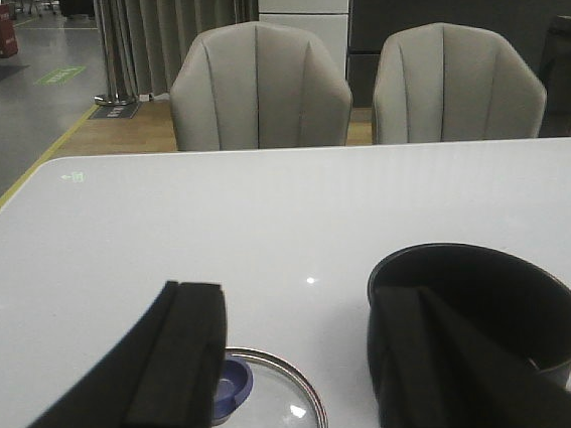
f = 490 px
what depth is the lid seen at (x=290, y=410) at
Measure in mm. About 414 mm from the camera.
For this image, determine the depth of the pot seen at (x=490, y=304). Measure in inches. I'd say 18.1 in.
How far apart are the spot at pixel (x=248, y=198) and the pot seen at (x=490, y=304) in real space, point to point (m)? ~0.408 m
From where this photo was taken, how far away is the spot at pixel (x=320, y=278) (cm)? Roughly 57.6 cm from the viewpoint.
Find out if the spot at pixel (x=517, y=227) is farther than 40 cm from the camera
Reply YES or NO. YES
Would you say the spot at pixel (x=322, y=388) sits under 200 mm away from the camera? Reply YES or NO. NO
